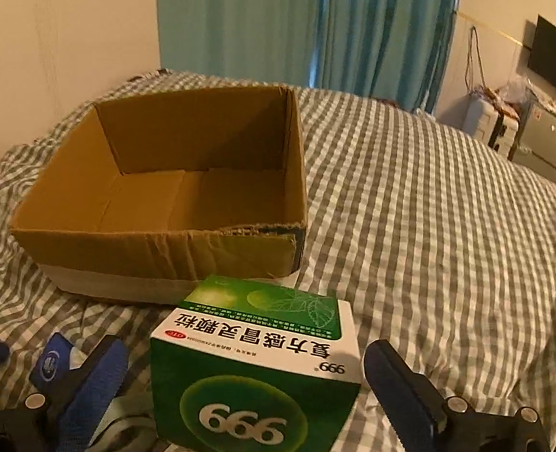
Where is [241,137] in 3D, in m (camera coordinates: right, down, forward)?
(-0.036, -0.092, 0.298)

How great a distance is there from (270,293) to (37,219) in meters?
0.202

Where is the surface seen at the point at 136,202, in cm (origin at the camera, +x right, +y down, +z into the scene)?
(-15.4, -2.9, 30.3)

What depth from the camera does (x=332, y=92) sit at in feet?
1.761

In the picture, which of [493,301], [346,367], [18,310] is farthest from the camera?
[493,301]

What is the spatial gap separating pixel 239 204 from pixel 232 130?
0.078 m

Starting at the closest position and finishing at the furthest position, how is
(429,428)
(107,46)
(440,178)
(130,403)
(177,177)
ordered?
1. (429,428)
2. (130,403)
3. (177,177)
4. (440,178)
5. (107,46)

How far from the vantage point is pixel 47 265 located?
0.179m

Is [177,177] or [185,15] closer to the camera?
[177,177]

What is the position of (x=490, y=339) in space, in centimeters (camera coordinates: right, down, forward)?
(20.2, 9.8, 21.2)

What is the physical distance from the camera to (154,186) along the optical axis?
31.7 centimetres

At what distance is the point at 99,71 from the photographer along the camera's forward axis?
475 millimetres

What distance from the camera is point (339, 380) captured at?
100 mm

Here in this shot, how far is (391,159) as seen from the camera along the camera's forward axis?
39.3 centimetres

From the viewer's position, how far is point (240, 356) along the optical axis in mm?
106

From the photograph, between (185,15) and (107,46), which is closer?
(107,46)

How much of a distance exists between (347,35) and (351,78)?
320 millimetres

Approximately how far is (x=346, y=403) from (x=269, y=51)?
4.731 ft

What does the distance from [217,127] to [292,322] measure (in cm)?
22.4

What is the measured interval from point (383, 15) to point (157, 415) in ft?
7.195

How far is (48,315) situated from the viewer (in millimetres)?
202

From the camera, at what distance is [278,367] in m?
0.103

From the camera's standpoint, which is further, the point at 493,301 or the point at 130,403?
the point at 493,301
